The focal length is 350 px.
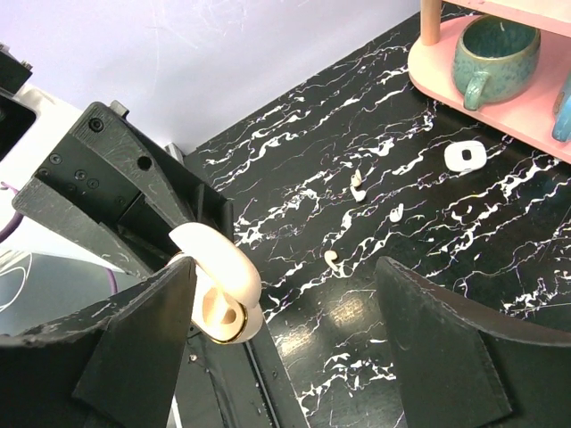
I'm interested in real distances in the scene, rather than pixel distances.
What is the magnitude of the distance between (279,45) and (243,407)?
61.9 centimetres

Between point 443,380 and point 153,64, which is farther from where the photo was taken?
point 153,64

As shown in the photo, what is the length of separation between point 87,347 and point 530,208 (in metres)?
0.525

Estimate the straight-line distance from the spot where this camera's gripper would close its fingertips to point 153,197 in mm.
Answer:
84

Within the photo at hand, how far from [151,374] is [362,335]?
1.286 feet

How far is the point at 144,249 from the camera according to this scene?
0.203 metres

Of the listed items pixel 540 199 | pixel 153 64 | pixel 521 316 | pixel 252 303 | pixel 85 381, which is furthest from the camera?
pixel 153 64

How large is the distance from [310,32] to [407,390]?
27.40 inches

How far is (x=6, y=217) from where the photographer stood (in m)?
0.333

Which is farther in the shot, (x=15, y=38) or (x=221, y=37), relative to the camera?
(x=221, y=37)

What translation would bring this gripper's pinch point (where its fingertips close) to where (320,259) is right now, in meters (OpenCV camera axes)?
(0.049, 0.042, 0.368)

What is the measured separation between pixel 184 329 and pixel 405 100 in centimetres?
57.6

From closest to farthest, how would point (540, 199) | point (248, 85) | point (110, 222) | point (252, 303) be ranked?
1. point (252, 303)
2. point (110, 222)
3. point (540, 199)
4. point (248, 85)

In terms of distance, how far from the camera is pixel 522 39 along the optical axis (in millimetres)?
466

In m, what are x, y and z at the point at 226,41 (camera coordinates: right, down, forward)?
(-0.112, -0.315, 0.620)

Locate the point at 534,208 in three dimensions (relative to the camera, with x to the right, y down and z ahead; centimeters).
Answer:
(32.1, -1.3, 45.1)

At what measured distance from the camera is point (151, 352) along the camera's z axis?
100 mm

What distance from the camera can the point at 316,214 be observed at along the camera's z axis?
1.815 ft

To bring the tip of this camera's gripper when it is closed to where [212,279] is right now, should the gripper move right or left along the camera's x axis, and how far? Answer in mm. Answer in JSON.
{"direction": "left", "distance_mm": 32}

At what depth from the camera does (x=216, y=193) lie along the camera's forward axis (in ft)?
0.767

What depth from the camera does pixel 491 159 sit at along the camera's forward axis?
0.499 meters

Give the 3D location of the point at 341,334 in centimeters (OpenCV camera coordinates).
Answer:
(6.9, 15.4, 46.0)

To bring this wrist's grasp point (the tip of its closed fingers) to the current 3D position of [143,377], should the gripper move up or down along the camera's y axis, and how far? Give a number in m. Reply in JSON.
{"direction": "down", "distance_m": 0.024}

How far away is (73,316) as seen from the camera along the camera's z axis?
0.284 feet

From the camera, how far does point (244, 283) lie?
6.00 inches

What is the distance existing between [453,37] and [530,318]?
46.0 cm

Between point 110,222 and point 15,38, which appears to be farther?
point 15,38
